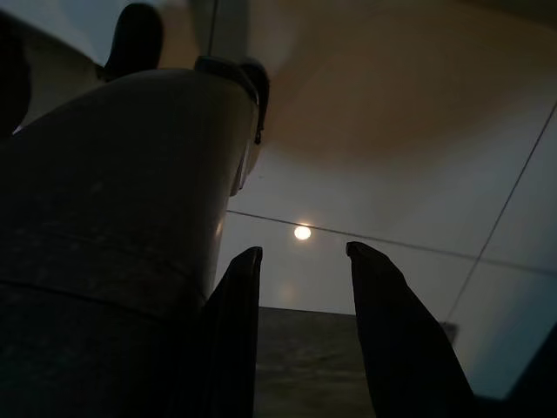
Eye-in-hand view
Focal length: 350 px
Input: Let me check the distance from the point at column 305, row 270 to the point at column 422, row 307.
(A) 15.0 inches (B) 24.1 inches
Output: B
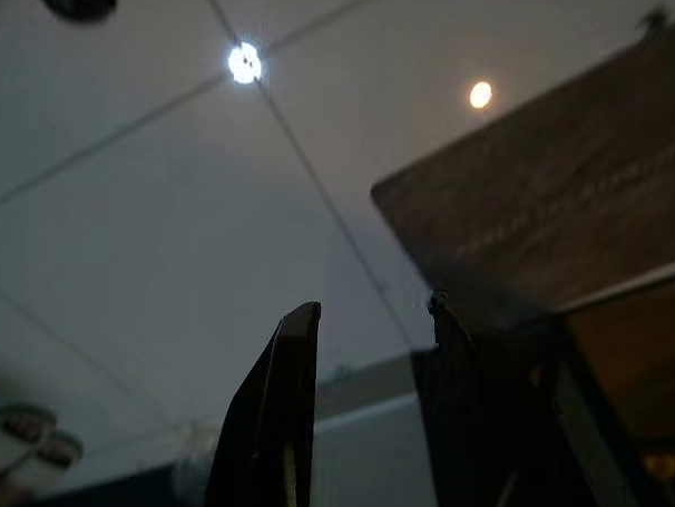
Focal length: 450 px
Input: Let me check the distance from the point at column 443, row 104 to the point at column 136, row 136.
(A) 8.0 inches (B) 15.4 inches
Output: B
